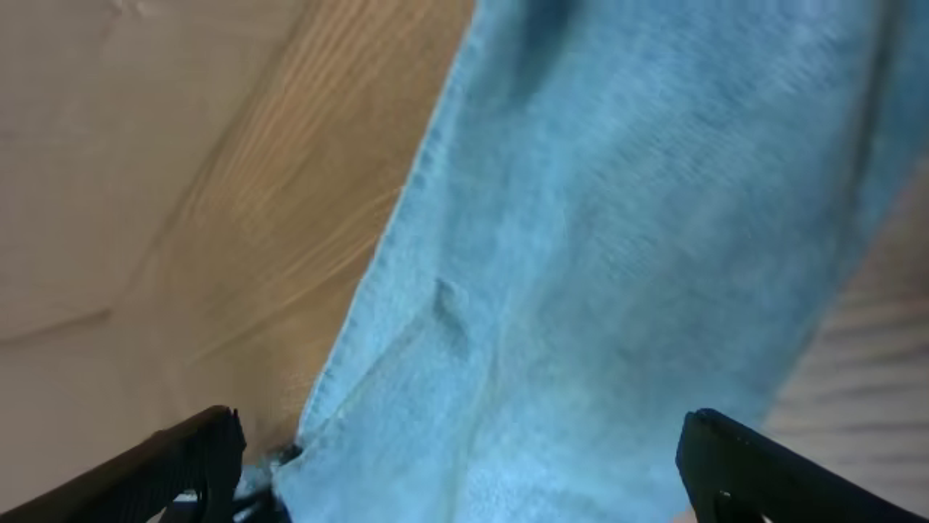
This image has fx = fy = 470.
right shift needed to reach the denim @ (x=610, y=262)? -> yes
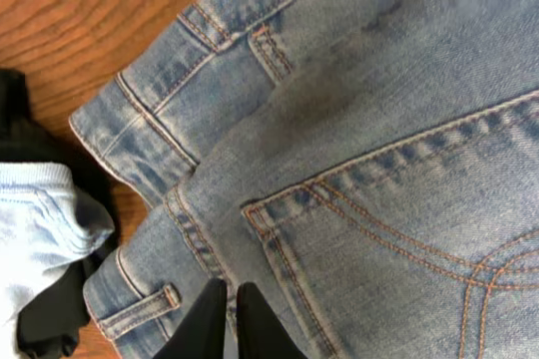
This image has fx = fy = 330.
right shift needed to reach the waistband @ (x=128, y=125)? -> no
